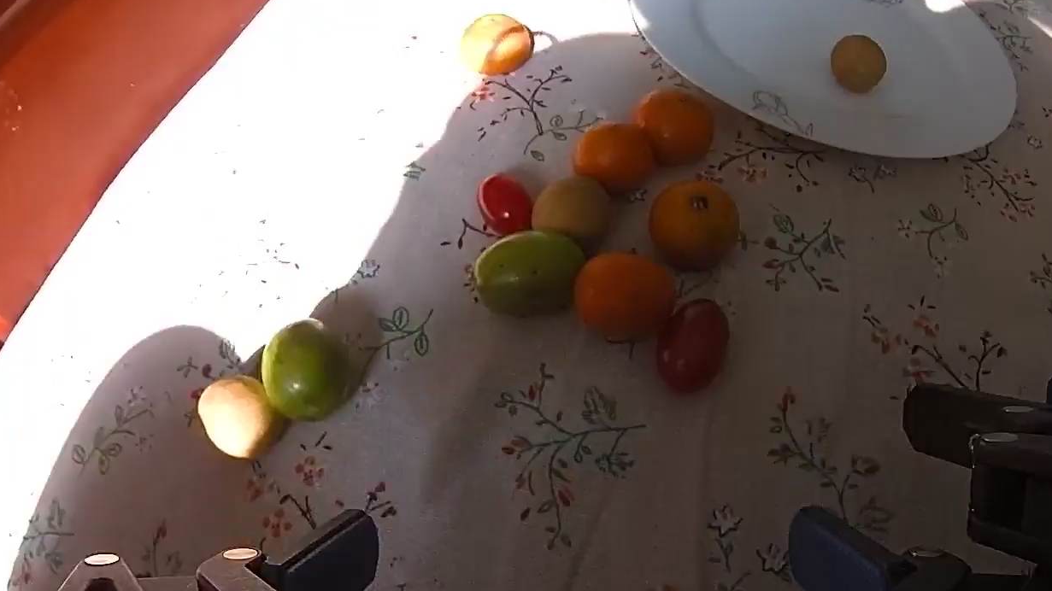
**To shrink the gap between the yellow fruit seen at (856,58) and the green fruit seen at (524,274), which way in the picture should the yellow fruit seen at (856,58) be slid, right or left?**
Left.

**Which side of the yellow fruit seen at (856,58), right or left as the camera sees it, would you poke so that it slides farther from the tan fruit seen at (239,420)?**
Left.

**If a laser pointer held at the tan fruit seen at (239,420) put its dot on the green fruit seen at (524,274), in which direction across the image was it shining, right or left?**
Right.

